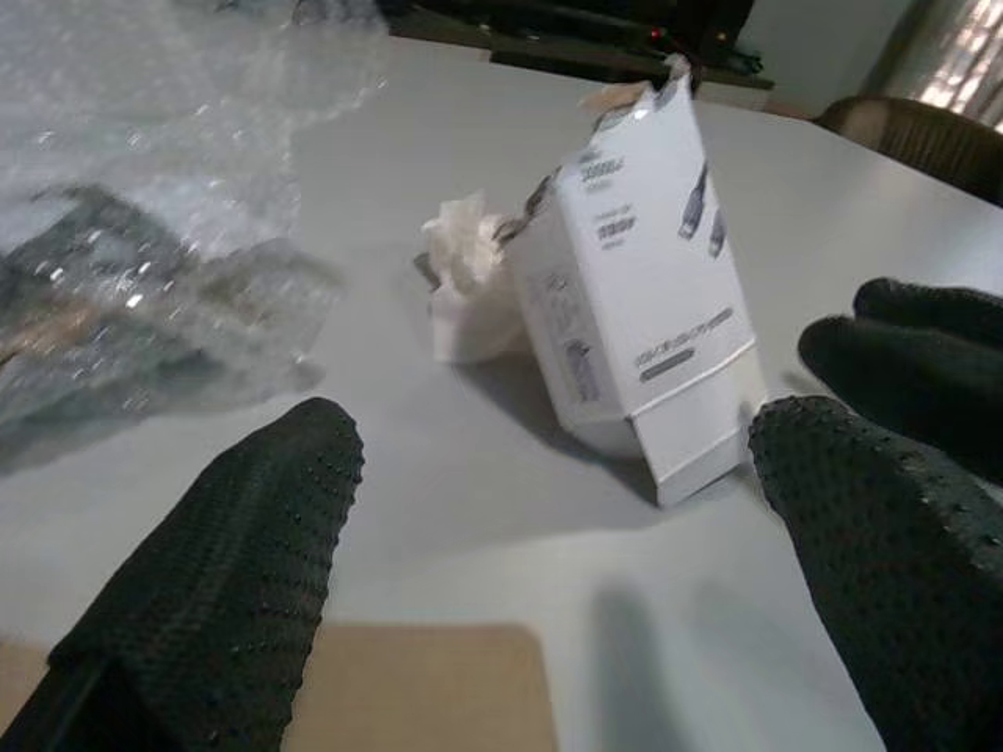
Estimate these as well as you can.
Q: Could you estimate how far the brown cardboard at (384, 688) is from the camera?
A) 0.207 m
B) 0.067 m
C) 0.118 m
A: C) 0.118 m
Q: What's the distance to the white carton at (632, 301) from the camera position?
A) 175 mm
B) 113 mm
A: A) 175 mm
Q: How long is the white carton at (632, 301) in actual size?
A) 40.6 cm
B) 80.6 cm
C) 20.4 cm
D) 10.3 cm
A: D) 10.3 cm
